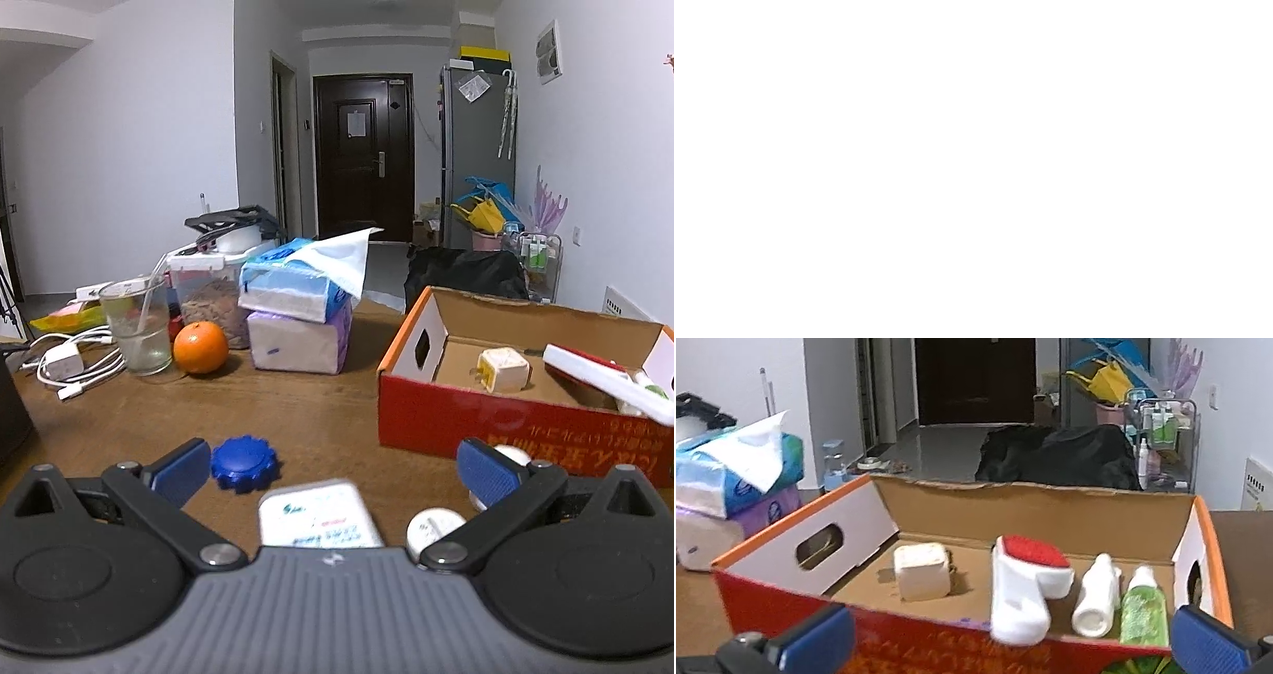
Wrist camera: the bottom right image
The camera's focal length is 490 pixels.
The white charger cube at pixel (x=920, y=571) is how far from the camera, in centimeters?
37.4 centimeters.

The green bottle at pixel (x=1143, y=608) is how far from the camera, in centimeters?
31.3 centimeters.

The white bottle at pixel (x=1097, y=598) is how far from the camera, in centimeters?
33.3 centimeters.

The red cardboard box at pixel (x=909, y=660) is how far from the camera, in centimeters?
25.3 centimeters.

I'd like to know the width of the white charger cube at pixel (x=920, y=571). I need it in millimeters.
47 millimeters.

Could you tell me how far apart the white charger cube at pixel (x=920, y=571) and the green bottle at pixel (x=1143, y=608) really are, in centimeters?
17.2 centimeters.

